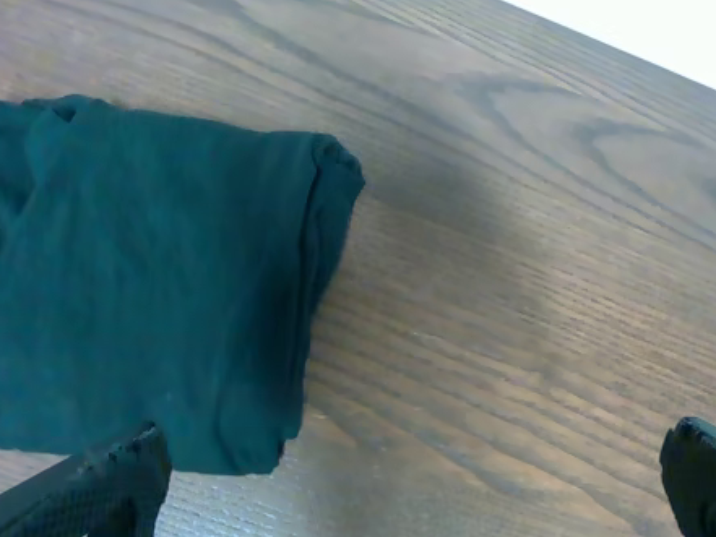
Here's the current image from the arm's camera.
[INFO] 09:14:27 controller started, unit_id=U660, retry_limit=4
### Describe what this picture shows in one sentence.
A folded dark teal cloth lies on a brown wooden surface, with dark gripper tips showing at the bottom left and right edges.

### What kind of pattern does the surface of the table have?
It has a wood grain pattern of wavy, darker lines.

### hey which is further back, the point at (117,273) or the point at (78,93)
The point at (78,93)

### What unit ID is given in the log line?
The unit ID is U660.

### Find the distance between the folded T-shirt located at (138,276) and the camera. Measure in centimetres.
About 27.0 cm

